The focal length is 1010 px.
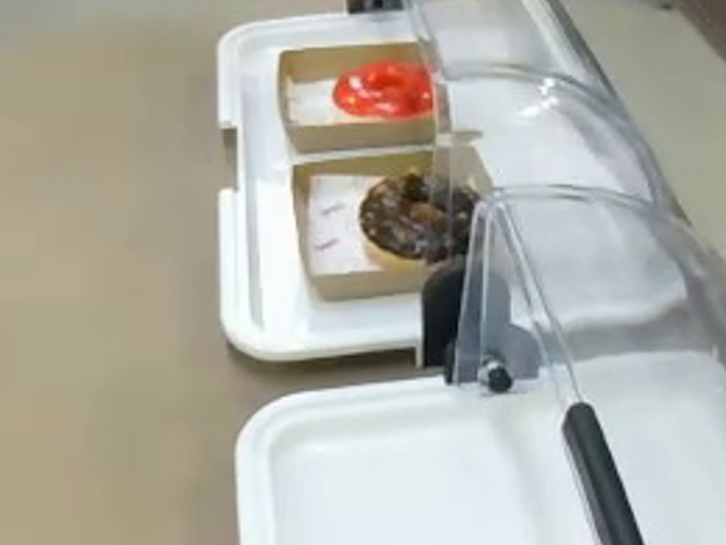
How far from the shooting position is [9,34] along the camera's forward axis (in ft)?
9.736

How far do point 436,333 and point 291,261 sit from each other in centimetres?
13.6

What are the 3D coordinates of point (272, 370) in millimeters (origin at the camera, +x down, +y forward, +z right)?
(63, 648, -58)

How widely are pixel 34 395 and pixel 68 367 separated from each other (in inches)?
1.23

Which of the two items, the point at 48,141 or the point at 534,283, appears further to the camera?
the point at 48,141

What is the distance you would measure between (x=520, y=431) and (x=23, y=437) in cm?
31.1

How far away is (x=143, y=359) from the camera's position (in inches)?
26.07

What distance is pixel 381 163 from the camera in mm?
780

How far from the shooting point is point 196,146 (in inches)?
33.41

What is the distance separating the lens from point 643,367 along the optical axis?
0.610 m

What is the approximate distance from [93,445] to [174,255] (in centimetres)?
18.2

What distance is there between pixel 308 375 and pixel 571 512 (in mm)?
192

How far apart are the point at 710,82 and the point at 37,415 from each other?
241.5 centimetres

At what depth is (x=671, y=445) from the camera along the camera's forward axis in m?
0.580

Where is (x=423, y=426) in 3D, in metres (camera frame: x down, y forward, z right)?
(0.091, 0.597, 0.036)

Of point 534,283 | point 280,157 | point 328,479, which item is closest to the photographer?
point 534,283

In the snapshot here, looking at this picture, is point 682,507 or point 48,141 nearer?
point 682,507

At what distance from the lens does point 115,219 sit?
0.779m

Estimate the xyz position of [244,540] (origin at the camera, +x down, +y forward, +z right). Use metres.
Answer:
(0.141, 0.518, -0.062)

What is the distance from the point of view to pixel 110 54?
99.5 cm

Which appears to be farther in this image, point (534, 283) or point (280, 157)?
point (280, 157)

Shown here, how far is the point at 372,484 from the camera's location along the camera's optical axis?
0.569m

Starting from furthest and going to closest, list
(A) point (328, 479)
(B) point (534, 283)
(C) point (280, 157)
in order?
(C) point (280, 157) > (A) point (328, 479) > (B) point (534, 283)
